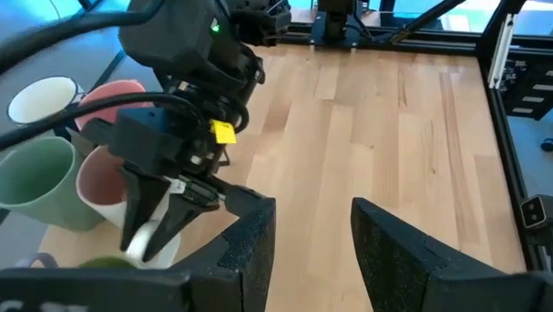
The depth of the surface at <5, 182> is 319 mm.
The surface at <104, 78> is more remote from the camera than the surface at <494, 58> by 1479 mm.
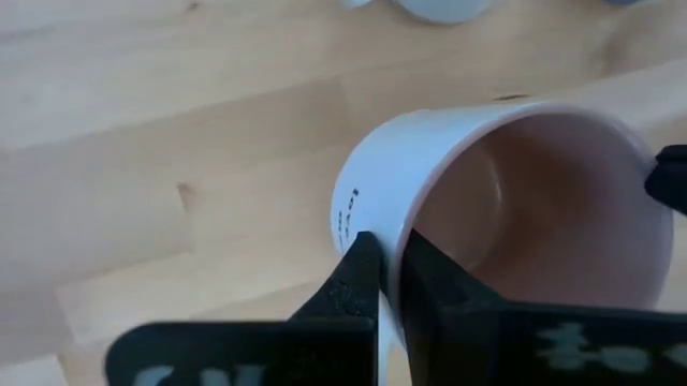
The depth of the surface at <77, 158> is 228 mm.
The surface at <252, 76> is more remote from the camera than the surface at <608, 122> by 138 mm.
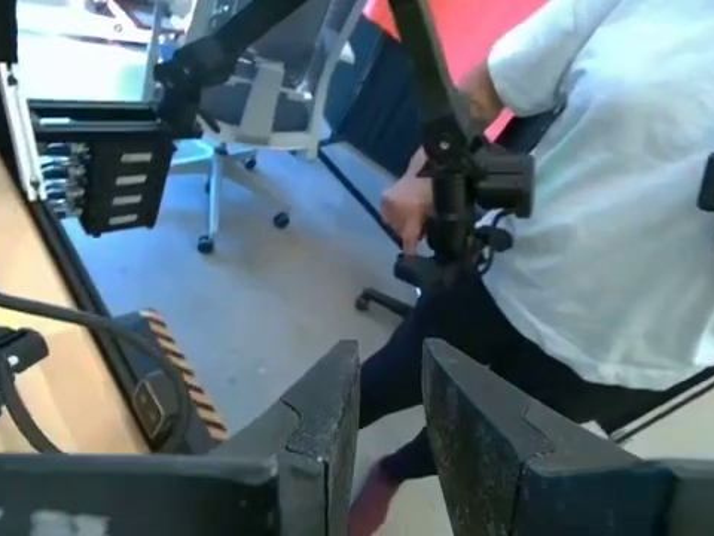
The depth of the surface at <616, 63> is 539 mm.
The surface at <188, 270> is more remote from the camera than the surface at <580, 201> by 1212 mm.
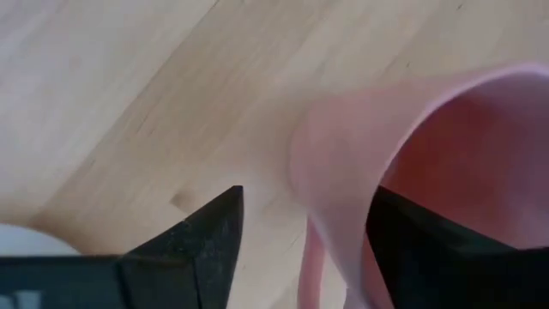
The depth of the surface at <31, 130> is 128 mm.
